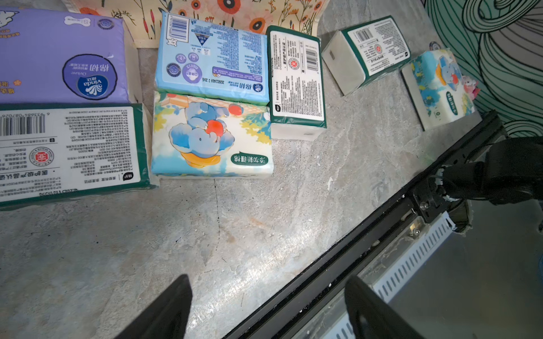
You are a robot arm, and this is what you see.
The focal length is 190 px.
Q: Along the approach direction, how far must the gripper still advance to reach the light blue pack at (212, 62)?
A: ~208 mm
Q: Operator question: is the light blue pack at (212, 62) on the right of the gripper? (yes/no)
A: no
